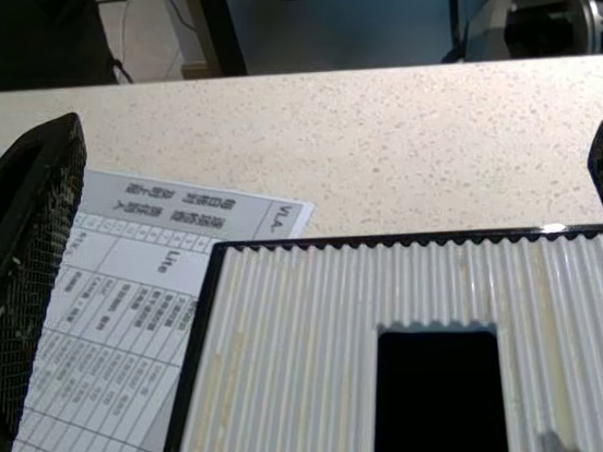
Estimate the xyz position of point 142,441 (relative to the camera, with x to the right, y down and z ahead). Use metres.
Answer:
(-0.076, 0.102, 0.343)

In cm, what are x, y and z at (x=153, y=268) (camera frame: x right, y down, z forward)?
(-8.8, 2.4, 42.1)

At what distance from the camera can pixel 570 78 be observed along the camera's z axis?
0.469 m

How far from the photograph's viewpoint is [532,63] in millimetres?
487

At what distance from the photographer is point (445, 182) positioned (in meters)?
0.428

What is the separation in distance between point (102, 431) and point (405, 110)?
27.9 centimetres

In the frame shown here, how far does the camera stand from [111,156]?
502 mm

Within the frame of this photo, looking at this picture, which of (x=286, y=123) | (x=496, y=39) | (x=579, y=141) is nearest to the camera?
(x=579, y=141)

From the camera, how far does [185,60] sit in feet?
5.762

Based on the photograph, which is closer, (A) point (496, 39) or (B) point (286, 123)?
(B) point (286, 123)

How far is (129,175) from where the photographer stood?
0.484m

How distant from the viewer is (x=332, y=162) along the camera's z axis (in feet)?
1.515

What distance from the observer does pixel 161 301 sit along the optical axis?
401mm

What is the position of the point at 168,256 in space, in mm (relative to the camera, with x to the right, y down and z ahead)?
(-80, 18, 425)

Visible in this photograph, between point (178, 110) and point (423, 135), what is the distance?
0.187 meters

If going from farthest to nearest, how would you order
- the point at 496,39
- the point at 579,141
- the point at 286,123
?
1. the point at 496,39
2. the point at 286,123
3. the point at 579,141

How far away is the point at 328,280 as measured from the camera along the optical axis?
236mm

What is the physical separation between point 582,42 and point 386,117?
836 mm

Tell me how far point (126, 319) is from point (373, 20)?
1.533m

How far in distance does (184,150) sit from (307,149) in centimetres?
8.8

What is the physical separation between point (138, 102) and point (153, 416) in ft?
0.904
